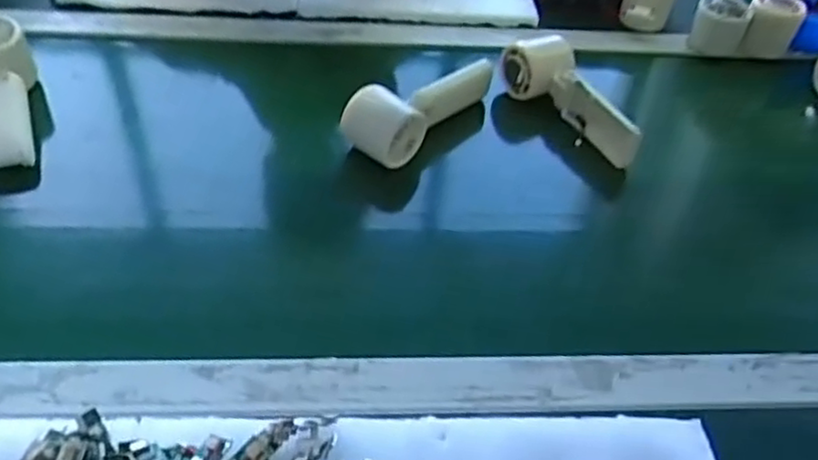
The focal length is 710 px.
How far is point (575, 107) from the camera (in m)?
0.648
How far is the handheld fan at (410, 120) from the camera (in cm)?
65.0
